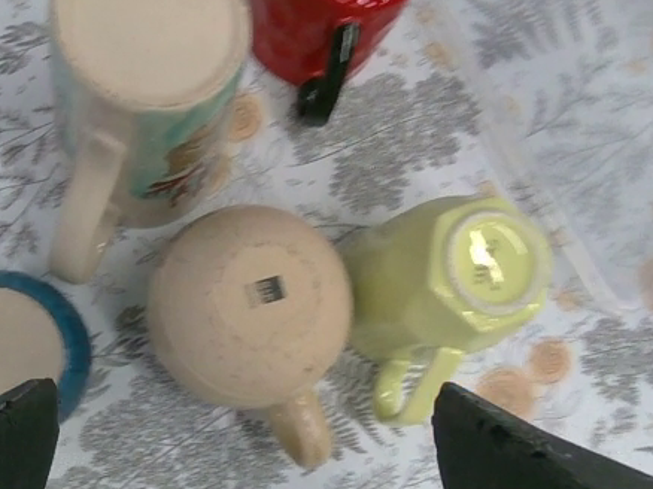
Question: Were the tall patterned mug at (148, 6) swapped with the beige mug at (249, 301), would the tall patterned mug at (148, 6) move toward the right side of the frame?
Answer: yes

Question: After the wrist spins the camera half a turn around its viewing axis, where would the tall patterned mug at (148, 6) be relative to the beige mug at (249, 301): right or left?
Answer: right

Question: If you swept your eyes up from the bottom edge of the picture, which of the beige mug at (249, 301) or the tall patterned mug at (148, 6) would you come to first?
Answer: the beige mug

